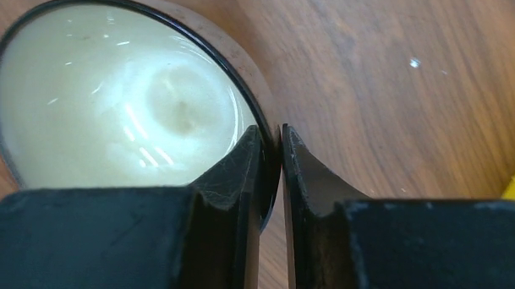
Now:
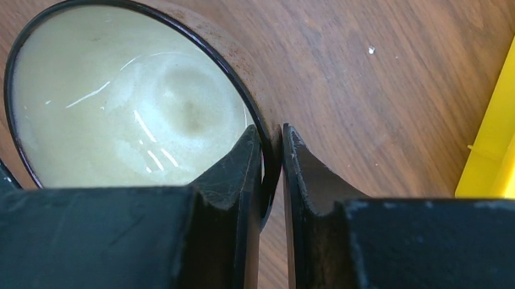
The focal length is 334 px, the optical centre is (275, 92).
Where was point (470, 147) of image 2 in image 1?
[513, 178]
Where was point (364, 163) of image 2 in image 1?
[390, 188]
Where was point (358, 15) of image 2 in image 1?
[403, 20]
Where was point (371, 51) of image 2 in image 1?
[414, 64]
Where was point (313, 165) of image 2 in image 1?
on the gripper
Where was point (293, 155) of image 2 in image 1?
on the gripper
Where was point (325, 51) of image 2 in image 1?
[359, 63]
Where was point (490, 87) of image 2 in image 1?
out of view
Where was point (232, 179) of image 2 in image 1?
on the gripper
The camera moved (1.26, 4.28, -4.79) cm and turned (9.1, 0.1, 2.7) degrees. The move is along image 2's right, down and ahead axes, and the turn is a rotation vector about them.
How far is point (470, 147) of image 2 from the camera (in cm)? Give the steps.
In image 1: (513, 178)
Lens distortion: small
Corrected for the turn = (513, 178) rotated by (-9.1, -0.1, -2.7) degrees = (530, 225)
Shift in y = 225 − 147 = 78 px
Pixels from centre = 225 − 92 = 133 px
Depth = (focal length × move down − pixels from centre × move ahead) ÷ shift = (334 × 4.28 − 133 × (-4.79)) ÷ 78 = (1429.52 − (-637.07)) ÷ 78 = 2066.59 ÷ 78 = 26.5 cm
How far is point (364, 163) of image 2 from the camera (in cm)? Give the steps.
In image 1: (390, 188)
Lens distortion: small
Corrected for the turn = (390, 188) rotated by (-9.1, -0.1, -2.7) degrees = (402, 243)
Shift in y = 243 − 163 = 80 px
Pixels from centre = 243 − 92 = 151 px
Depth = (focal length × move down − pixels from centre × move ahead) ÷ shift = (334 × 4.28 − 151 × (-4.79)) ÷ 80 = (1429.52 − (-723.29)) ÷ 80 = 2152.81 ÷ 80 = 26.9 cm
